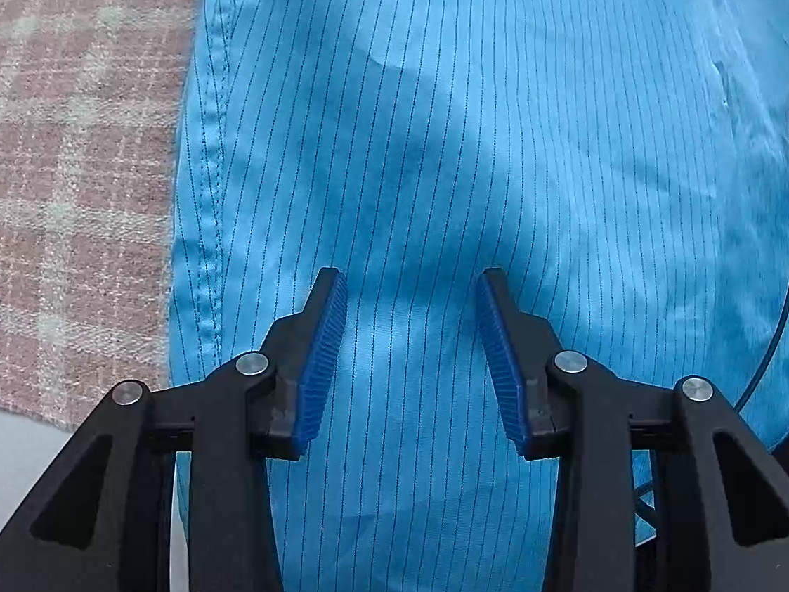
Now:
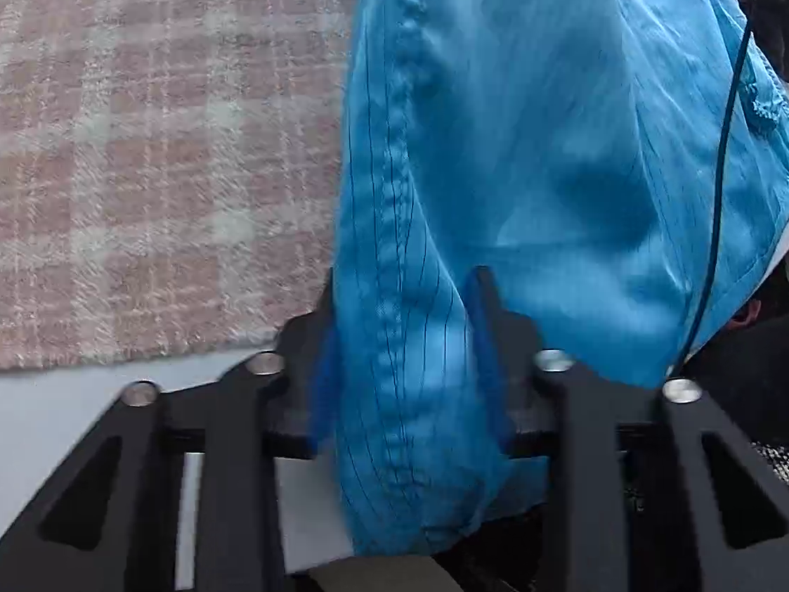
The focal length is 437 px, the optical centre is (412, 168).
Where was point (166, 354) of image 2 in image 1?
hidden
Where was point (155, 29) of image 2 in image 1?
[130, 110]
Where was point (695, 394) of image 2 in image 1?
on the gripper
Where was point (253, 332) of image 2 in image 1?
hidden
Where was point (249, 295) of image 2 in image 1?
hidden
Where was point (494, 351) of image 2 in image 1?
on the gripper
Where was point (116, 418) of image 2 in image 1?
on the gripper
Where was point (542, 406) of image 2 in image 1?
on the gripper
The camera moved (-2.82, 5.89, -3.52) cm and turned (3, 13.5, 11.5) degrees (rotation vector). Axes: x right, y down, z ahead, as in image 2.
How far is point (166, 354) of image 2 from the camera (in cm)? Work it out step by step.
Match in image 1: hidden, so can't triangulate
Estimated depth: about 10.0 cm
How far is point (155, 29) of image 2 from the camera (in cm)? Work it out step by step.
Match in image 1: (130, 110)
Lens distortion: too large to triangulate
Estimated depth: about 13.3 cm
